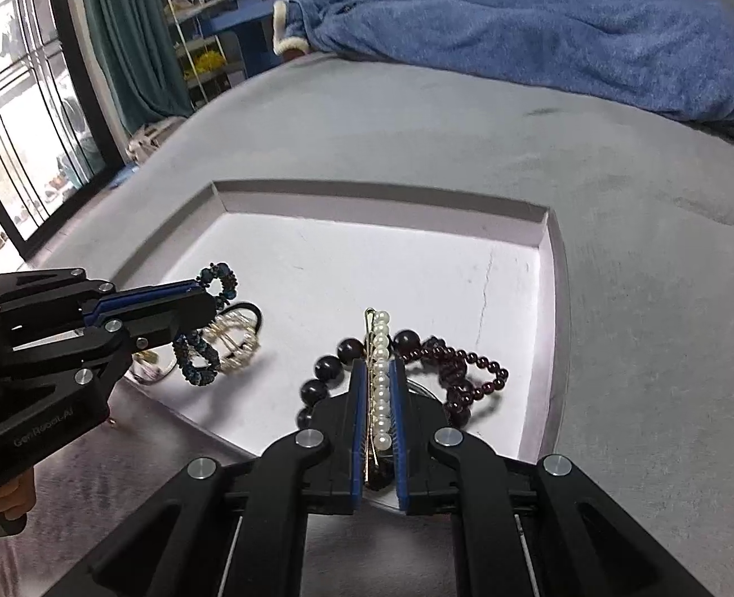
Q: Need the farther of point (379, 118) and point (472, 72) from the camera.
A: Point (472, 72) is further away.
Q: Is point (649, 381) nearer the camera than point (604, 207), or is it the reverse?
A: Point (649, 381) is closer to the camera.
Q: Point (173, 62) is how far from the camera? Report lengths in mm.
A: 1448 mm or so.
Q: what depth is point (403, 325) at
Report lengths in mm.
A: Maybe 198 mm.
Q: Estimate the camera's range to point (338, 135). Report lengths in mm.
A: Its depth is about 416 mm.
